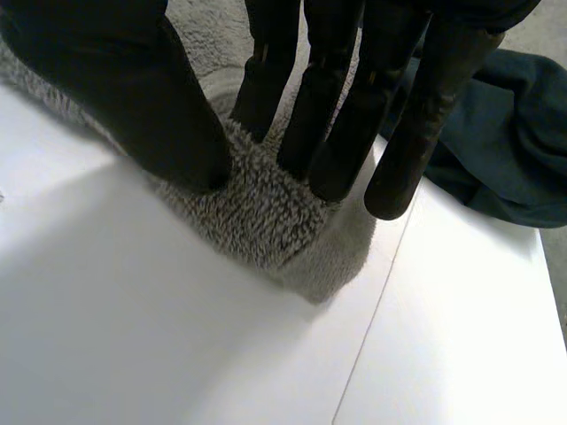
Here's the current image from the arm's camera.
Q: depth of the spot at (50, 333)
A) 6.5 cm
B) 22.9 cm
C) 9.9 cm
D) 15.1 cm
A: C
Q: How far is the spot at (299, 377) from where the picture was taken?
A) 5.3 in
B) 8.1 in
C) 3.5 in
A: A
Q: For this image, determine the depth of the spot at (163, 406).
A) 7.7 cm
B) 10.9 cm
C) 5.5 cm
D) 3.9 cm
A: B
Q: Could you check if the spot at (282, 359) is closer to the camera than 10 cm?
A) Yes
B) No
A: B
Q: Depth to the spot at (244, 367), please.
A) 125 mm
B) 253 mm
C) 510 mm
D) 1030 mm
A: A
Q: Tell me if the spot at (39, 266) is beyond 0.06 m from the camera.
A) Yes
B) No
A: A
